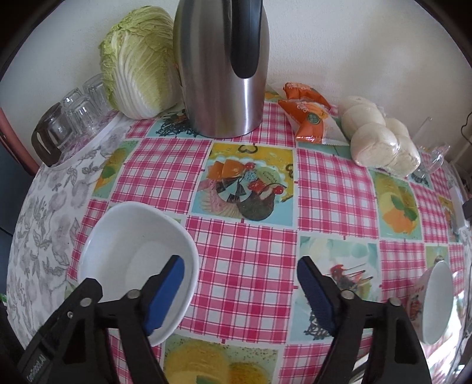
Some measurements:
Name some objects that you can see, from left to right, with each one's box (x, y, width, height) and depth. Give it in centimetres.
1. white bowl: [78, 202, 121, 144]; 16.8 cm
2. orange snack packet: [278, 100, 71, 45]; 22.0 cm
3. orange snack packet: [283, 82, 48, 28]; 25.6 cm
4. bag of white buns: [341, 104, 45, 36]; 20.9 cm
5. bag of white buns: [350, 122, 49, 46]; 19.0 cm

